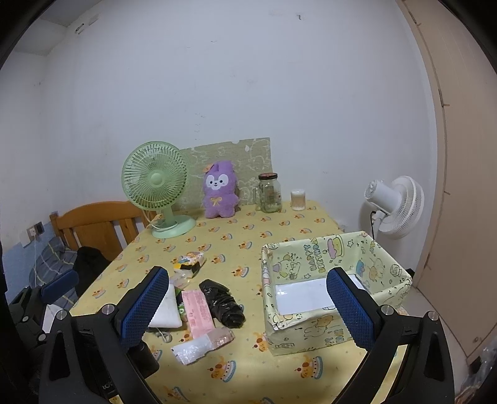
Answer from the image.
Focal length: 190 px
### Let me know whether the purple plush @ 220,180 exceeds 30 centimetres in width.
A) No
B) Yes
A)

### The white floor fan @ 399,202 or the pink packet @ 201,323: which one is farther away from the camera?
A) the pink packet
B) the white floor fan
B)

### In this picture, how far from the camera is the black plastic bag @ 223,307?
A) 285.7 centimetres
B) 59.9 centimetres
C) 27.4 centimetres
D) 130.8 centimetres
C)

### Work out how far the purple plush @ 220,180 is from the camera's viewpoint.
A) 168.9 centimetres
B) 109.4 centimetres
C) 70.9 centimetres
C)

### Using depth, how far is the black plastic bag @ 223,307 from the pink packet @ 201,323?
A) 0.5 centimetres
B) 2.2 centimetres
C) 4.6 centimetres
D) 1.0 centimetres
C)

